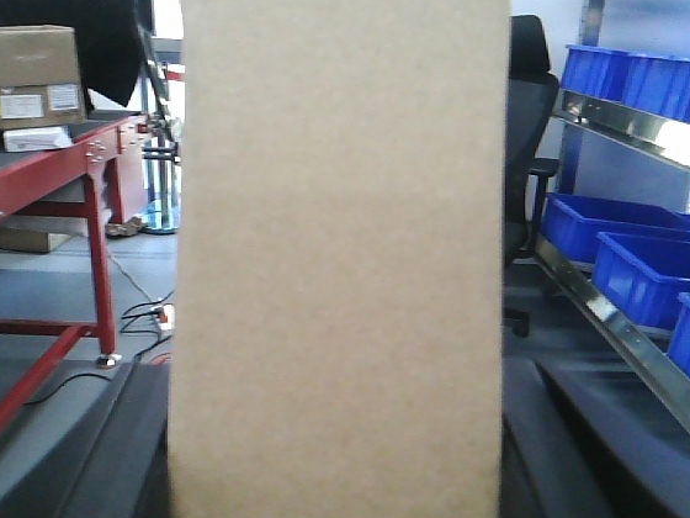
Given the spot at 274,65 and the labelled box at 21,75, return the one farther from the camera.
The more distant is the labelled box at 21,75.
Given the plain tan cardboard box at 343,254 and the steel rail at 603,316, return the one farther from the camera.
The more distant is the steel rail.
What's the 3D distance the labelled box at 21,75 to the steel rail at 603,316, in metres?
Best guess: 1.814m.
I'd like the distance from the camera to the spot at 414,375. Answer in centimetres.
Somewhere near 8.1cm.
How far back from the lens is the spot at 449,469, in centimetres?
Estimated at 8.1cm.
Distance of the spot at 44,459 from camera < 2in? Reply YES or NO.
NO
